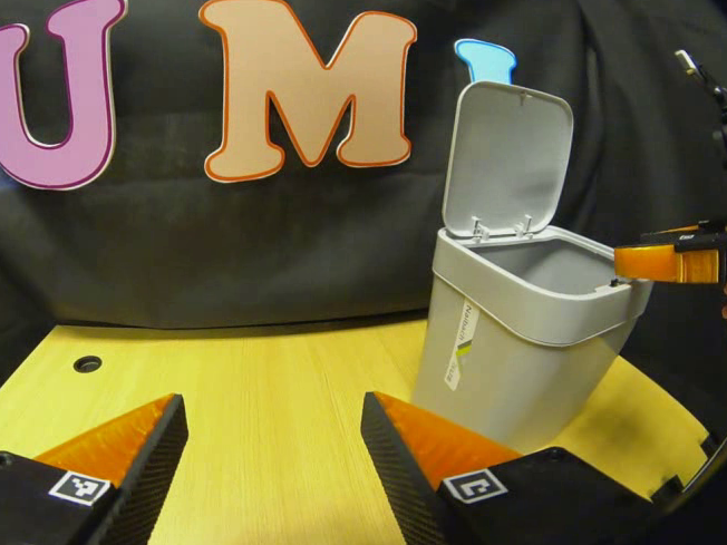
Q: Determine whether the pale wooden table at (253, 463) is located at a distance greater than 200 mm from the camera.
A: yes
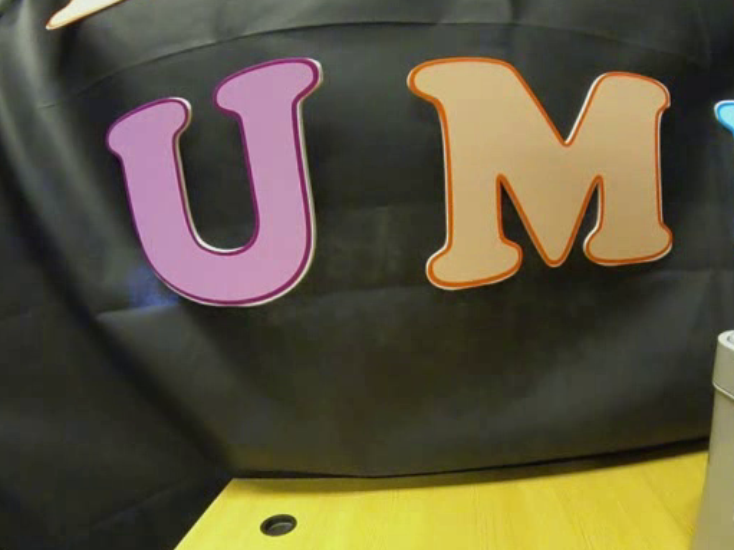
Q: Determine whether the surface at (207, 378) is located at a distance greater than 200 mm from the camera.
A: yes
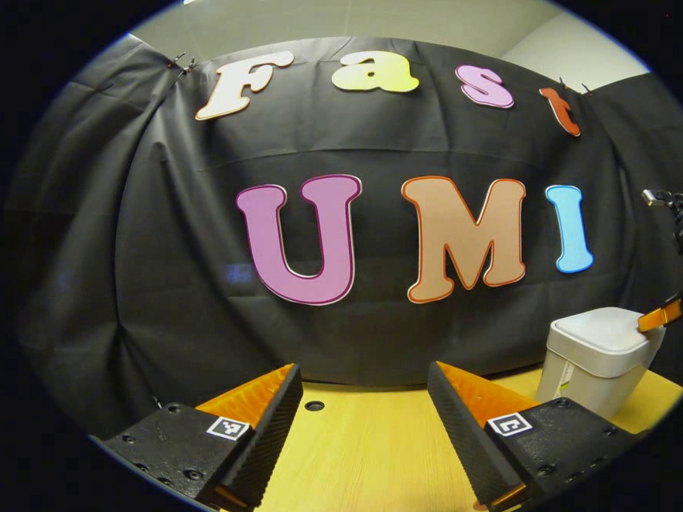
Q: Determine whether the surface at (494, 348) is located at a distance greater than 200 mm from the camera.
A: yes
